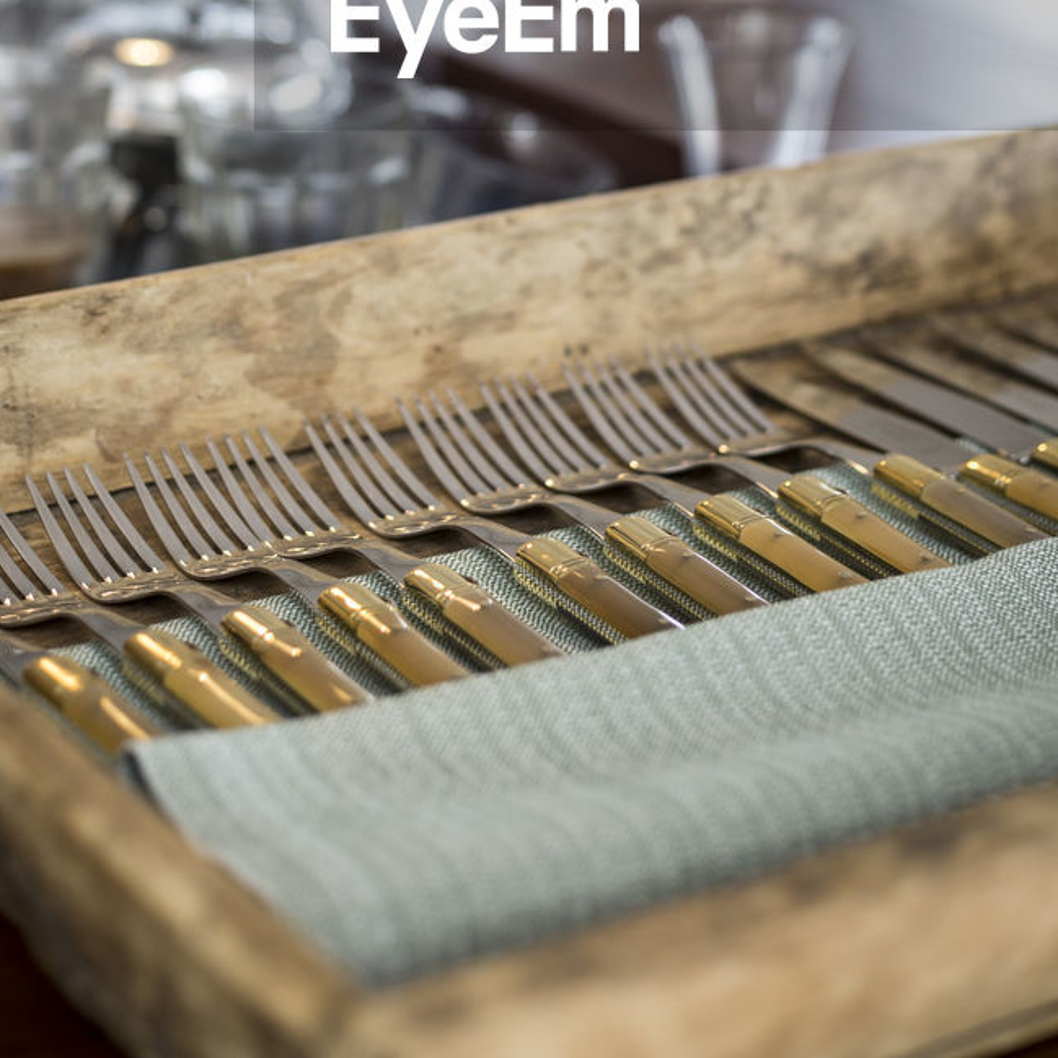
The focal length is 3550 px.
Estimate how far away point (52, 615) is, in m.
0.92
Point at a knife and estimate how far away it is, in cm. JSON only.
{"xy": [998, 437], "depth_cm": 102.2}
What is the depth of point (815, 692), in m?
0.88
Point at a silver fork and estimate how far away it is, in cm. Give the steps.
Location: (321, 529)
Endpoints: (196, 462), (555, 657)
Size in pixels = √((555 - 196)² + (657 - 462)²) = 409 px
Actual size ≈ 11.2 cm
Depth = focal length · actual size / size in pixels = 3550 · 11.2 / 409 = 97.2 cm
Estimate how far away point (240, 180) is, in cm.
112.6
